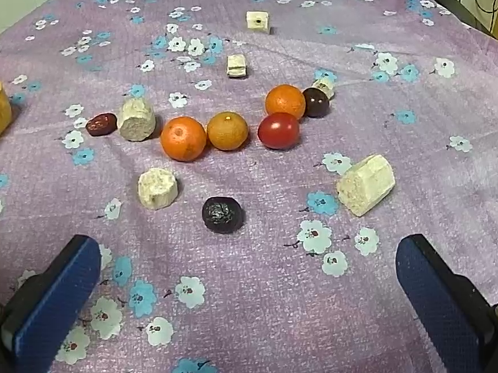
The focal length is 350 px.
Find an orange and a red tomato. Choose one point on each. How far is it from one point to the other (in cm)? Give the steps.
Orange: pixel (227, 129), depth ≈ 25.8 cm
Red tomato: pixel (278, 131), depth ≈ 25.8 cm
Offset across the image ≈ 3.7 cm
Depth offset = 25.8 − 25.8 = 0.0 cm
Straight-line distance = √(offset across the image² + depth offset²) = √(3.7² + 0.0²) = 3.7 cm
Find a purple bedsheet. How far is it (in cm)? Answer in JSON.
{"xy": [221, 368], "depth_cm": 14.6}
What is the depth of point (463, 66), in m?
0.310
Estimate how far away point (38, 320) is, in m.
0.064
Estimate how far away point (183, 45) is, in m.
0.405
